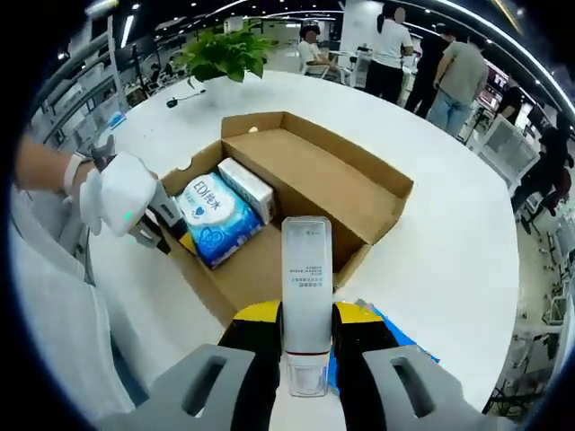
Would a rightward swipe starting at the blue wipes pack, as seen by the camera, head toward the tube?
yes
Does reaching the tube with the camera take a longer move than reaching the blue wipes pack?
no
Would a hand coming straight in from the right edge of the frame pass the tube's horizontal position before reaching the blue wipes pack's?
yes
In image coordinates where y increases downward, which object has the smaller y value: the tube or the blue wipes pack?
the blue wipes pack
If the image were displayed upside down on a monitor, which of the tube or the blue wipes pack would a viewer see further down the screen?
the blue wipes pack
